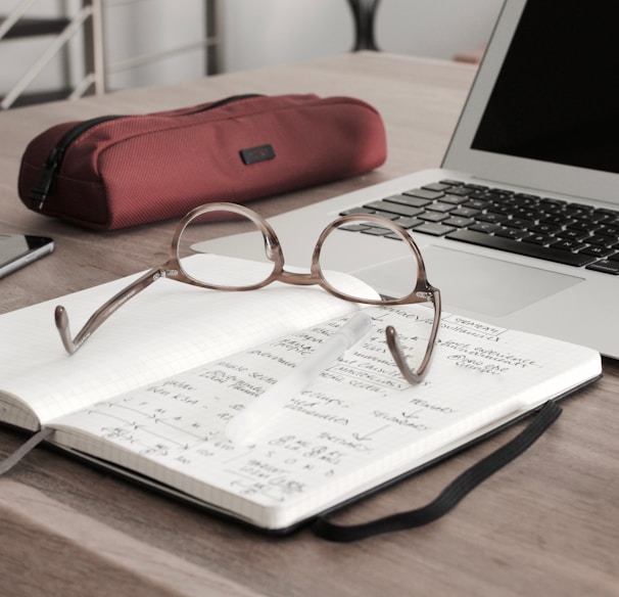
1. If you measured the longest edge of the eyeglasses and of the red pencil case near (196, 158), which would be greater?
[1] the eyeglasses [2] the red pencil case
[2]
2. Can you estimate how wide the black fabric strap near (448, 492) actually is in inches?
0.3 inches
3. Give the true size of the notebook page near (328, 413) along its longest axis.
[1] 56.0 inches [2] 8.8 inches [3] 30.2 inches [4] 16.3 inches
[2]
